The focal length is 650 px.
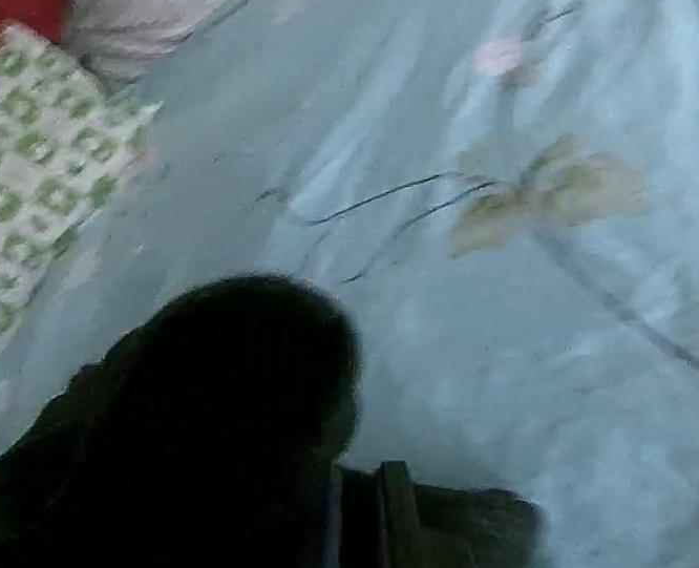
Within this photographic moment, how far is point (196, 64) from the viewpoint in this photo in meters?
0.632

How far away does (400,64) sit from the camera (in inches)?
13.94

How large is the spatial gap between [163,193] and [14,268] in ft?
0.653

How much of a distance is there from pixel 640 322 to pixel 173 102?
0.564 m

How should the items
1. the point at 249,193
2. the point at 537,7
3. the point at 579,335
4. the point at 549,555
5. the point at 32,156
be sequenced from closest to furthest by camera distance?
the point at 549,555 → the point at 579,335 → the point at 537,7 → the point at 249,193 → the point at 32,156

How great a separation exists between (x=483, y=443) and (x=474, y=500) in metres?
0.035

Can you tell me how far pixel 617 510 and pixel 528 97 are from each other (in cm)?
18.4

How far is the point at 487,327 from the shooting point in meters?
0.206

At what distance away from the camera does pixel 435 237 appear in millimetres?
251

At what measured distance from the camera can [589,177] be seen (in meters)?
0.214

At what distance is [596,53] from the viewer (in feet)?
0.824

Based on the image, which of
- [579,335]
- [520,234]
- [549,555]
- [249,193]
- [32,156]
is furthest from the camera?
[32,156]

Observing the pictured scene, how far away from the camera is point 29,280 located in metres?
0.580

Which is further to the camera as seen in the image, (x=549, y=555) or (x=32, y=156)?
(x=32, y=156)

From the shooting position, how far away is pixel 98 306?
1.503 feet

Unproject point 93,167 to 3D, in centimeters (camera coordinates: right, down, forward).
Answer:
(-26.1, -12.1, 62.1)

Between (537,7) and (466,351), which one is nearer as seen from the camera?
(466,351)

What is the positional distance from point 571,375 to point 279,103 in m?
0.330

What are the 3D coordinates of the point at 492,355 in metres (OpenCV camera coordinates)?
(0.044, 0.022, 0.197)

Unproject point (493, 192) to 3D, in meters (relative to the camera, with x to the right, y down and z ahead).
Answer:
(0.055, -0.035, 0.243)

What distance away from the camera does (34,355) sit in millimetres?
483

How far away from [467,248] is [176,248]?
244mm
